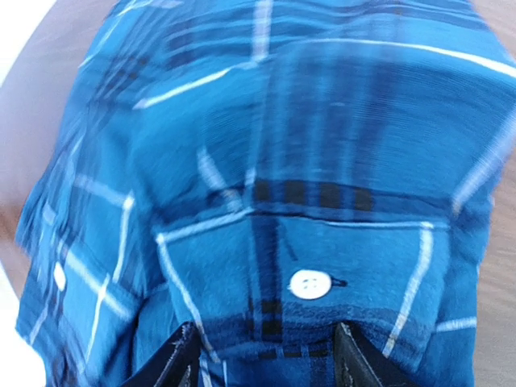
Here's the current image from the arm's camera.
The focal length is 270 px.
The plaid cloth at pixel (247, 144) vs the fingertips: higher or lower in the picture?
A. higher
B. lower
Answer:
A
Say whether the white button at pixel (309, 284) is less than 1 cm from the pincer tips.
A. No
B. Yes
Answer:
A
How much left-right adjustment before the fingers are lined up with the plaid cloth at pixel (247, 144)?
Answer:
0.7 cm to the left
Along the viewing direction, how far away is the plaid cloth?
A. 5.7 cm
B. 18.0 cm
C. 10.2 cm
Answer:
C
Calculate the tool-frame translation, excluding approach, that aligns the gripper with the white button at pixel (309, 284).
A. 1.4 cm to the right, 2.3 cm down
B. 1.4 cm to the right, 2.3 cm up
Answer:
B
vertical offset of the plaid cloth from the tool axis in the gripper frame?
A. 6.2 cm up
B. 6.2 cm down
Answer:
A
